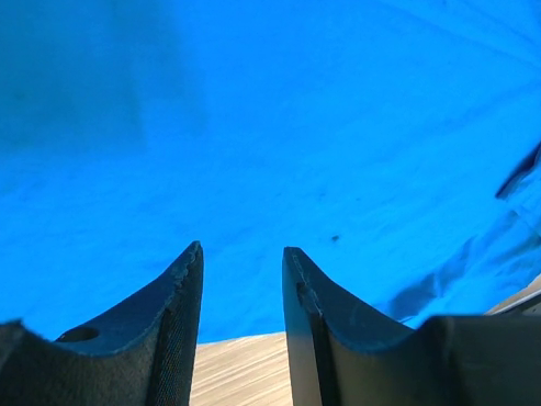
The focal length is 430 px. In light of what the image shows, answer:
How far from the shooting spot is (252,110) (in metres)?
0.198

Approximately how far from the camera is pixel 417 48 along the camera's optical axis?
22.0 centimetres

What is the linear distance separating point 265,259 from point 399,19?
0.152 m

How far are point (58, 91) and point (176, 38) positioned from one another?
48 millimetres

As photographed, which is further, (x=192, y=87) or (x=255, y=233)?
(x=255, y=233)

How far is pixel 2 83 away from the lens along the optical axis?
14.2 cm

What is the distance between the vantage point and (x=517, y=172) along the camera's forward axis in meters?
0.335

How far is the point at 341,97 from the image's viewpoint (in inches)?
8.53

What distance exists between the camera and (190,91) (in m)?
0.179

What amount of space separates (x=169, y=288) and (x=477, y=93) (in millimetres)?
240

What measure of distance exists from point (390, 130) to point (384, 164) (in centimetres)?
2.2

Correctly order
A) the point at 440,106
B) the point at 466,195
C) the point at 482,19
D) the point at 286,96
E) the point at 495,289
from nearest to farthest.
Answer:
the point at 286,96 → the point at 482,19 → the point at 440,106 → the point at 466,195 → the point at 495,289

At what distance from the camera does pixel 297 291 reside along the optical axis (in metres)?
0.100

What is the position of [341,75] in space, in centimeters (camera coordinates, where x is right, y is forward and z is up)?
(3.4, 20.9, 6.2)

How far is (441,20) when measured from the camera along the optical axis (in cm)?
21.5

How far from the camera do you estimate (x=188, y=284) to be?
0.107 m

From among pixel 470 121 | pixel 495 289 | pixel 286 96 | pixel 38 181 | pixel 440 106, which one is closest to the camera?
pixel 38 181

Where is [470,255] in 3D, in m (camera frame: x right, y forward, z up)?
(0.172, 0.377, -0.045)

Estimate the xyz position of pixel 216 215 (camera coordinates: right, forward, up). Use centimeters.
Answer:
(-2.8, 22.5, -0.7)

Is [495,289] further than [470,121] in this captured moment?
Yes

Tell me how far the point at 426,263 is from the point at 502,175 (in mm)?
89

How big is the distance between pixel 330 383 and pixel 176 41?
5.52 inches
